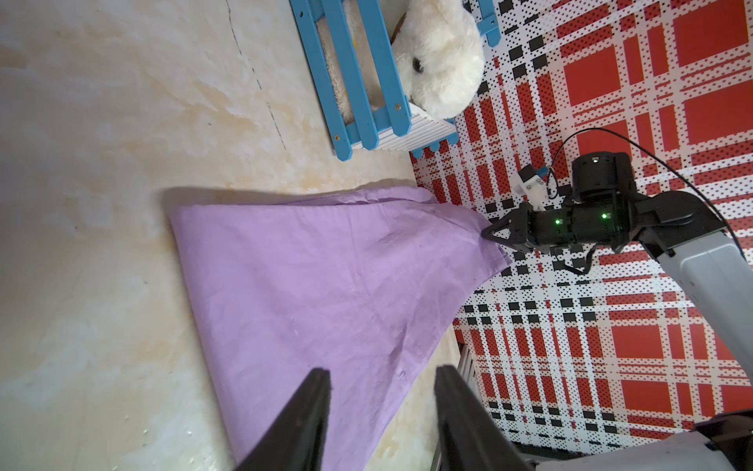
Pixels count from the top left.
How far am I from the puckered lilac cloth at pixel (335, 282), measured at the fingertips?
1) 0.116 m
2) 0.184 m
2
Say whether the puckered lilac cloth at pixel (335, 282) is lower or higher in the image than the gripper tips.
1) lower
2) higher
2
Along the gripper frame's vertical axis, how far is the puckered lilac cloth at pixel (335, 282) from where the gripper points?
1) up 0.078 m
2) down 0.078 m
2
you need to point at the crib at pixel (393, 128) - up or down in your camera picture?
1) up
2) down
1
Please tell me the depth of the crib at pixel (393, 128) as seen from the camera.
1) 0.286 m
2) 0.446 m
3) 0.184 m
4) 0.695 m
1
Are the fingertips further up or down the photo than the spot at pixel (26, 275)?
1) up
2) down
2
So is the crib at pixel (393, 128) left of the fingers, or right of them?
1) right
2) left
1
